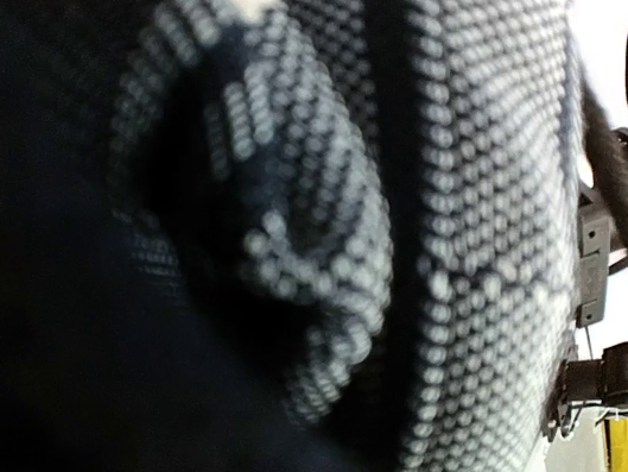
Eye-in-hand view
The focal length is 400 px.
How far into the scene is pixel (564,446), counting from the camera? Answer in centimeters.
48.4 centimeters
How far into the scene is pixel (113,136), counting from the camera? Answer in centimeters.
5.5 centimeters
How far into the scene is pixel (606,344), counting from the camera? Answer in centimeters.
62.2 centimeters
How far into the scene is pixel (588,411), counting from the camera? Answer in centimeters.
59.3 centimeters
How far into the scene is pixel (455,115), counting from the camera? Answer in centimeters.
5.5 centimeters
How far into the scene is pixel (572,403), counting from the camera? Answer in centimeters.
47.1 centimeters
